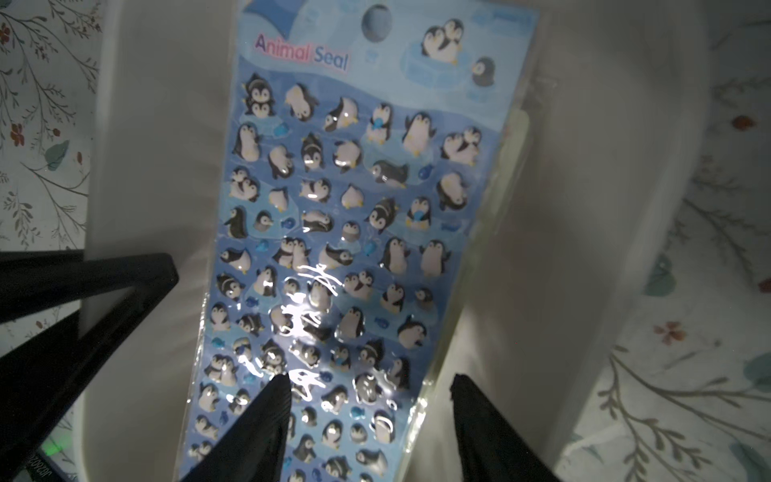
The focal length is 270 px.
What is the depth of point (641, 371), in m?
0.120
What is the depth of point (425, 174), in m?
0.090
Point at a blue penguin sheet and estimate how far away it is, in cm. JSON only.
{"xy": [373, 91], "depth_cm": 8.9}
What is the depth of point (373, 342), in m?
0.100
